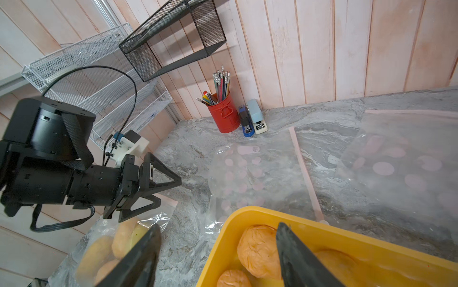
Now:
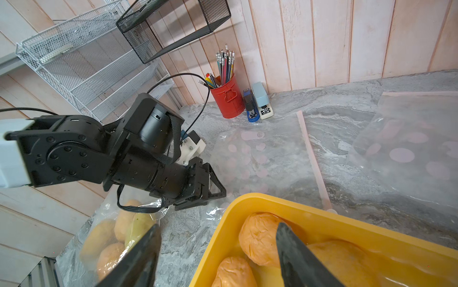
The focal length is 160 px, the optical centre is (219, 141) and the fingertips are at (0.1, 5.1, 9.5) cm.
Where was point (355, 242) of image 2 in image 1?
[346, 252]
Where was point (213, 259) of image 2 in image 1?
[213, 272]
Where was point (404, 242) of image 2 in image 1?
[390, 250]
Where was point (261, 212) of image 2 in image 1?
[258, 225]
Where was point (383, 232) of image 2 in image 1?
[371, 241]
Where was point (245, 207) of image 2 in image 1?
[243, 220]
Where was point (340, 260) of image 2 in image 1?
[332, 268]
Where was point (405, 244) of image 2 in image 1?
[390, 252]
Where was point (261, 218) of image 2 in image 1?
[258, 230]
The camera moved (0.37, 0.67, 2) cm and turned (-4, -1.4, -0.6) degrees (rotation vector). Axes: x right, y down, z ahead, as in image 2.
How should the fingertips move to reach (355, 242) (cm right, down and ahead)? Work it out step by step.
Match in image 1: (346, 252)
Lens distortion: small
Corrected for the turn = (346, 252) rotated by (4, 1.4, 0.6) degrees = (345, 239)
Disparity in x = 345 - 355 = -10 px
Pixels from centre = 345 - 219 = 126 px
Depth = (focal length * move right - pixels from centre * move ahead) / disparity = (160 * 0.37 - 126 * 2) / (-10) = (59.2 - 252) / (-10) = -192.8 / (-10) = 19.3 cm
Right of the camera ≈ 16.5 cm
Down from the camera ≈ 11.4 cm
Offset = (right, down, depth) - fingertips = (16.5, 11.4, 19.3) - (0.1, 5.1, 9.5) = (16.4, 6.3, 9.8) cm
Would the fingertips close on that exact spot? no
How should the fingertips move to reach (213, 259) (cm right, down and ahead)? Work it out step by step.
Match in image 1: (213, 272)
Lens distortion: small
Corrected for the turn = (213, 272) rotated by (4, 1.4, 0.6) degrees = (216, 254)
Disparity in y = 254 - 259 = -5 px, too small to triangulate
Depth ≈ 23.5 cm
Right of the camera ≈ -0.9 cm
Down from the camera ≈ 16.1 cm
Offset = (right, down, depth) - fingertips = (-0.9, 16.1, 23.5) - (0.1, 5.1, 9.5) = (-1.0, 11.0, 14.0) cm
Would the fingertips close on that exact spot? no
